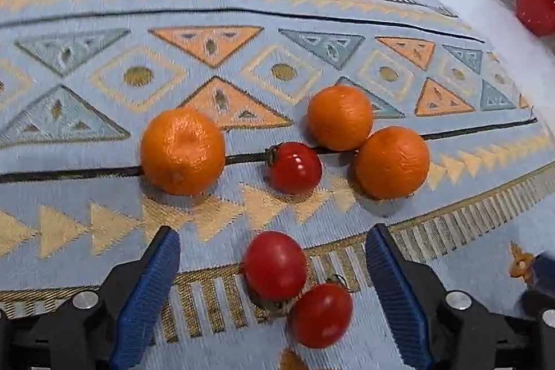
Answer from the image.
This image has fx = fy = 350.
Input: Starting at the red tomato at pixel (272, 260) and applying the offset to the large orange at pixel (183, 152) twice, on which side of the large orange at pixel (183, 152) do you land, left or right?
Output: Left
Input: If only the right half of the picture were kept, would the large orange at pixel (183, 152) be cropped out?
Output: Yes
